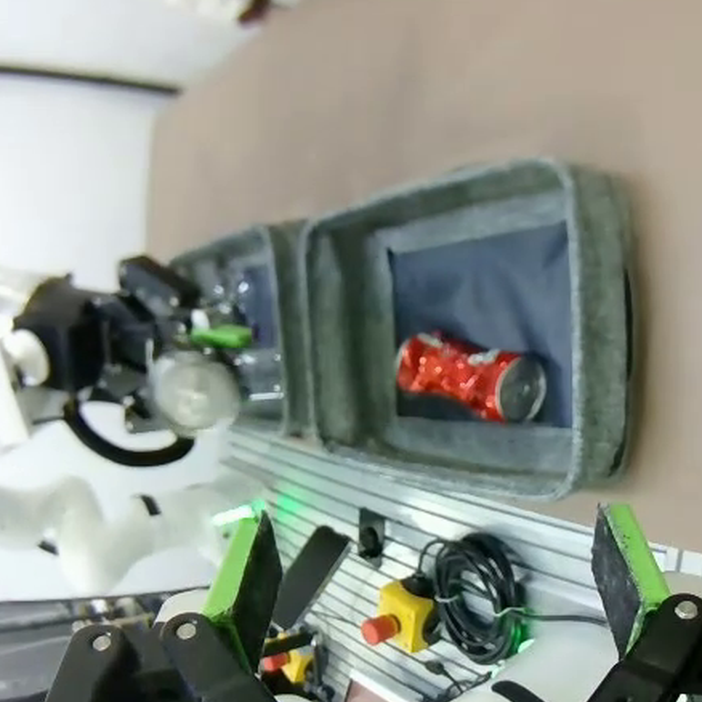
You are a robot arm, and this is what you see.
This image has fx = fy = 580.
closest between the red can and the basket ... basket
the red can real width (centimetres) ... 4.6
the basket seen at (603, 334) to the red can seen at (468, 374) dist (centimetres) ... 11.8
